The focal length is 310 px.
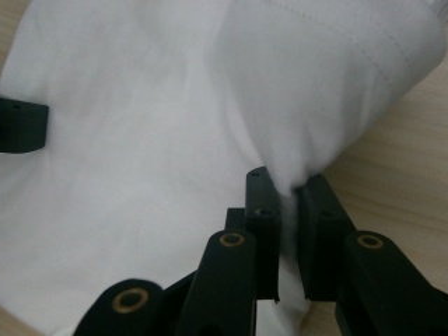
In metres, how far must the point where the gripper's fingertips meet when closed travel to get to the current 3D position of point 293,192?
0.025

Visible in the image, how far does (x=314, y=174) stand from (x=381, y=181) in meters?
0.055

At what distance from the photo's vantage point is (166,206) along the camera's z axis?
0.148 meters

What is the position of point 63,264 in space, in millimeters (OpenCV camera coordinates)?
(-88, 53, 177)

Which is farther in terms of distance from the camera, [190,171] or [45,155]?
[45,155]

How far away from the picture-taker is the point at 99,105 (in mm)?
161

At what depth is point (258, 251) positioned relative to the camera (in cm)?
7.5

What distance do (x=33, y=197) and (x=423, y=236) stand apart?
0.193 metres

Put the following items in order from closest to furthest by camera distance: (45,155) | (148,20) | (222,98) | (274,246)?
(274,246) < (222,98) < (148,20) < (45,155)

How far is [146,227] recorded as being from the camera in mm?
154

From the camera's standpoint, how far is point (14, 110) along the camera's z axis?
0.136 meters

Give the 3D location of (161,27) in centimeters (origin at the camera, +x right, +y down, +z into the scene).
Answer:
(-2.7, -6.3, 13.9)

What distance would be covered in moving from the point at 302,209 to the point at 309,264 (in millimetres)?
15

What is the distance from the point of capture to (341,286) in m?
0.070

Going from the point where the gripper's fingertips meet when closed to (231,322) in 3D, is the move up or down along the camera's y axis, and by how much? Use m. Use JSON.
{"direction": "down", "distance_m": 0.018}

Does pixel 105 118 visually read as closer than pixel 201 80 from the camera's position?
No

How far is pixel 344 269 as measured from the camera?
0.067 metres

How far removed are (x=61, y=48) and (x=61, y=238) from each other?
10.0 cm

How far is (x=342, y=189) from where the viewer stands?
132mm

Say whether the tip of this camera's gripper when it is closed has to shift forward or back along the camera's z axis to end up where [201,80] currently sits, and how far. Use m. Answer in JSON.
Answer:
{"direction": "forward", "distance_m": 0.018}

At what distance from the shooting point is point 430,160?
119mm

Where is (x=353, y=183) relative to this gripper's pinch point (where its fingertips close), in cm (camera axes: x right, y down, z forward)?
(3.8, 0.1, 1.9)

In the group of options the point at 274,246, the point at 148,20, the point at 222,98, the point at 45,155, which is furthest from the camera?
the point at 45,155

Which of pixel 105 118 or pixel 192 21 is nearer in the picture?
pixel 192 21

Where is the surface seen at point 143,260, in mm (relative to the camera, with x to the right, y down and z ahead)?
(-40, 46, 155)

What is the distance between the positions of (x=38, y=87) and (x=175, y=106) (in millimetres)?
63

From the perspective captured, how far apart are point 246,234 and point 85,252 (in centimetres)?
13.2
